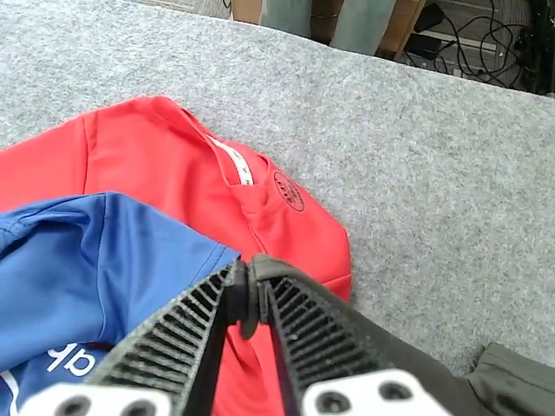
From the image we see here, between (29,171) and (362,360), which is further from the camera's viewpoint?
(29,171)

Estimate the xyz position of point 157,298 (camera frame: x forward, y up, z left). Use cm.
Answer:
(23.8, -5.4, 7.2)

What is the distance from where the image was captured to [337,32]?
34.78 inches

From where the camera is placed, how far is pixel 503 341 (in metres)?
0.264

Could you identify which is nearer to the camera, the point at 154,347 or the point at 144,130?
the point at 154,347

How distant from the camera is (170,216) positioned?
0.263 metres

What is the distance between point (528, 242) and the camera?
0.284 metres

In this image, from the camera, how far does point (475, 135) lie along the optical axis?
309 millimetres

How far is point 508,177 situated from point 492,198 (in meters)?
0.022

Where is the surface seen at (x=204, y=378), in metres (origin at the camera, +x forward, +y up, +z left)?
(0.092, -0.040, 0.017)

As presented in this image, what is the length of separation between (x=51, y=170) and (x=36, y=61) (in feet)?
0.377

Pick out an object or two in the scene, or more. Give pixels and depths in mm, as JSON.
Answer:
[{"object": "red shirt", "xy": [174, 156], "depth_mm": 288}]

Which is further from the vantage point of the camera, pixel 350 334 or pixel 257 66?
pixel 257 66

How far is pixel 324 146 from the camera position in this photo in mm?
306

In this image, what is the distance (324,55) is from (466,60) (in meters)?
0.963

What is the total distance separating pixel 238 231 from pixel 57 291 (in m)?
0.112

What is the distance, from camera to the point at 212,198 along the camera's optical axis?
0.911 ft

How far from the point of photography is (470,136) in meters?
0.309
